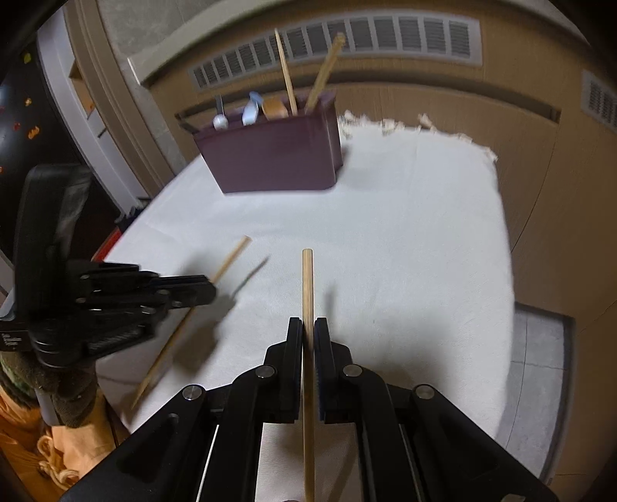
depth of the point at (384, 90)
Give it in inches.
11.7 in
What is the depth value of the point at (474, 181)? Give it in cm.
23.7 cm
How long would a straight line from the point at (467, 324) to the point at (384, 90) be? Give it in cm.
35.9 cm
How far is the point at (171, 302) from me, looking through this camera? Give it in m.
0.149 m
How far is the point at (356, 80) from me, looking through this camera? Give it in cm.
30.7 cm
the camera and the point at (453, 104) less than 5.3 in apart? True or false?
false
